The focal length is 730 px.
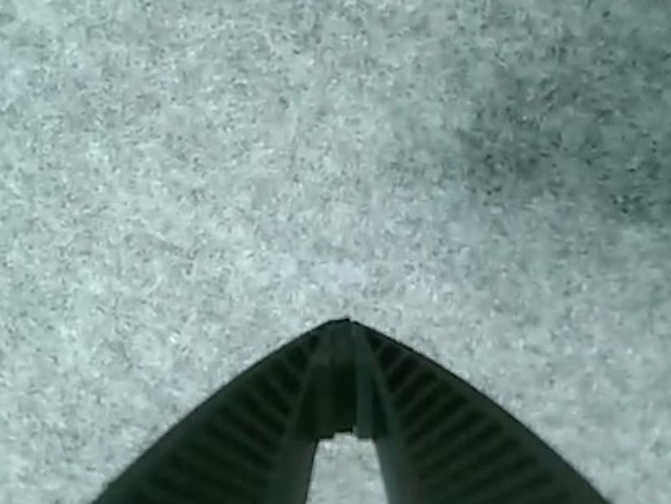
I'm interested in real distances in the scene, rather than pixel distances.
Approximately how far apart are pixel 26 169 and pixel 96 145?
0.063ft

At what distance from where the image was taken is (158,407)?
0.648ft

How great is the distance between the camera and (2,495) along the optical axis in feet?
0.703

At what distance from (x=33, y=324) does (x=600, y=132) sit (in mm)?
148

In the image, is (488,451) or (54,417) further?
(54,417)

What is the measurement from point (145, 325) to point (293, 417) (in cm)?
9.4

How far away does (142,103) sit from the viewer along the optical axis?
173 millimetres

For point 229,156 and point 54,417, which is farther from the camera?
point 54,417

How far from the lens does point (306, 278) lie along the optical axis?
18.0 centimetres

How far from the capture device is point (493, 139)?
162 millimetres

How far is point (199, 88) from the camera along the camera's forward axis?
6.69 inches

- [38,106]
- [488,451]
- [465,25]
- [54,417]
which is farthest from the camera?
[54,417]

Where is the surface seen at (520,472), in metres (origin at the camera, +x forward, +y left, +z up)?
(0.092, -0.023, -0.027)

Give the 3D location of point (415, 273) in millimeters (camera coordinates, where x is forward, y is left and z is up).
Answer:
(175, -19, -5)

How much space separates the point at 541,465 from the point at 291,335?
0.329ft

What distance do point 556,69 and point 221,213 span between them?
0.085m

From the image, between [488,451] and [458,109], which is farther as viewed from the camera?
[458,109]

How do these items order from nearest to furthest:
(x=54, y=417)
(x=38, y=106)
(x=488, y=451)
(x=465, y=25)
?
(x=488, y=451) < (x=465, y=25) < (x=38, y=106) < (x=54, y=417)

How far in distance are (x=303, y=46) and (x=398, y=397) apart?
3.45 inches

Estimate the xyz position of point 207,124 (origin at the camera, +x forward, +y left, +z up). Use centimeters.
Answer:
(17.2, 3.0, 3.0)

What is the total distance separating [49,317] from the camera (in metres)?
0.195

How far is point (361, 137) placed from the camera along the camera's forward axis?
0.167 m

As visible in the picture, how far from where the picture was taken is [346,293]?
179 mm
